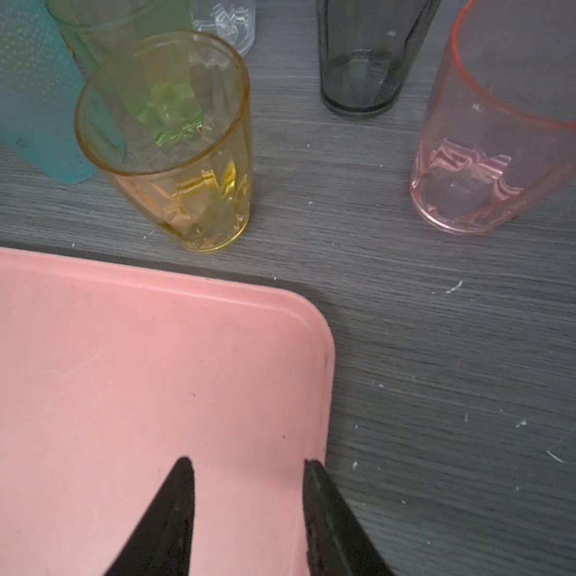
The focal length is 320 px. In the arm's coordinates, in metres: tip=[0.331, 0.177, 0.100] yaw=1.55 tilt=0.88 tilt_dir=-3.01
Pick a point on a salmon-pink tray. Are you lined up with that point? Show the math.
Salmon-pink tray: pixel (2, 425)
Where the gripper would land if lowered straight down: (277, 455)
Offset right in the picture ~ -0.168 m
Offset up in the picture ~ 0.016 m
Picture right, in the arm's axes = (cos(yaw), sin(yaw)) = (cos(1.55), sin(1.55)) = (0.021, 1.000)
Picture up, in the arm's axes = (-sin(yaw), cos(yaw)) = (-1.000, 0.021)
Move = offset right * picture right + offset up * picture up = -0.168 * (0.021, 1.000) + 0.016 * (-1.000, 0.021) = (-0.020, -0.168) m
Target = tip + move = (0.331, 0.177) + (-0.020, -0.168) = (0.311, 0.009) m
Length of the move = sqrt((-0.020)**2 + (-0.168)**2) = 0.169 m
Lined up (within 0.02 m)? 0.169 >= 0.02, so no
